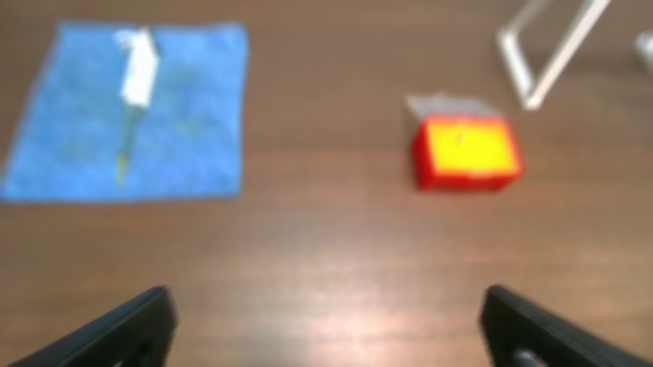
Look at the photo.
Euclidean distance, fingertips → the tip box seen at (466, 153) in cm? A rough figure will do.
about 39 cm

